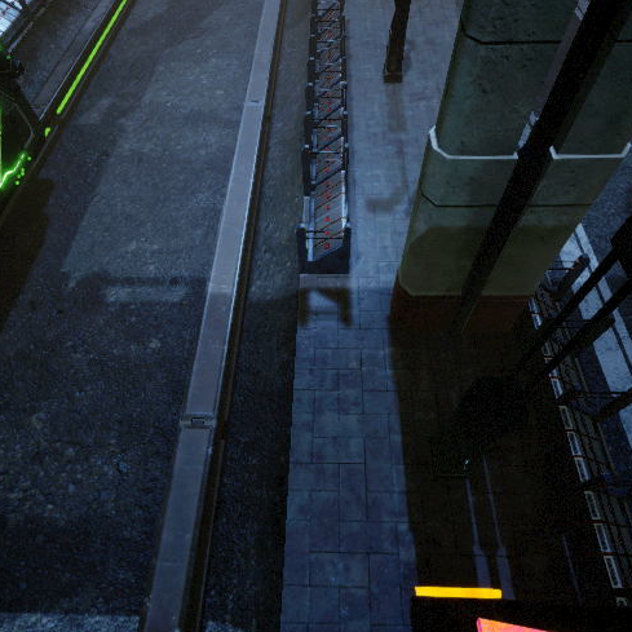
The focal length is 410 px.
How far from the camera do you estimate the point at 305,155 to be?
897 cm

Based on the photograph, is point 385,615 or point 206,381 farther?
point 206,381

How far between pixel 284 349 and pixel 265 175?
613cm

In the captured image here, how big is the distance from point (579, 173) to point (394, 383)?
3.98 m

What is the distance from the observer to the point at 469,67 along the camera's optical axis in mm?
4014

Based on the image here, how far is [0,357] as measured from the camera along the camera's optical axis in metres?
8.93

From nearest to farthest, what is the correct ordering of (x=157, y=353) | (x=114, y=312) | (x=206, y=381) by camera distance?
(x=206, y=381), (x=157, y=353), (x=114, y=312)

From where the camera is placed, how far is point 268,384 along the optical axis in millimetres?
8011

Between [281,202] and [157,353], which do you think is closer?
[157,353]

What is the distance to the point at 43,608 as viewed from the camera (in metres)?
6.29

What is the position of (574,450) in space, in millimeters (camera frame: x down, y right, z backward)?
(1898, 3614, -5674)

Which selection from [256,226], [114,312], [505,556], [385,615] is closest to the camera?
[385,615]

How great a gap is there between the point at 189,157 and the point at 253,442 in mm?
9162

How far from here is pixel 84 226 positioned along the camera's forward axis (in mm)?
11133

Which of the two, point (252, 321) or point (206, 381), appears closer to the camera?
point (206, 381)

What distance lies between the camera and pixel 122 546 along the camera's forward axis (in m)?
6.76

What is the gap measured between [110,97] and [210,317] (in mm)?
10869

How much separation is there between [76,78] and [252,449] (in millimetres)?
14924

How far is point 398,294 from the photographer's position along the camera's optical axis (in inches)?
275

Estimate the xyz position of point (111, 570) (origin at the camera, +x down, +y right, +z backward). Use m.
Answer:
(4.20, -3.36, -6.56)

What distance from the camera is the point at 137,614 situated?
6203 millimetres

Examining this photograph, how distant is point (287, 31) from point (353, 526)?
1789 centimetres

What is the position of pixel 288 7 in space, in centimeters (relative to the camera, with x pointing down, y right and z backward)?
(-1278, -113, -1806)
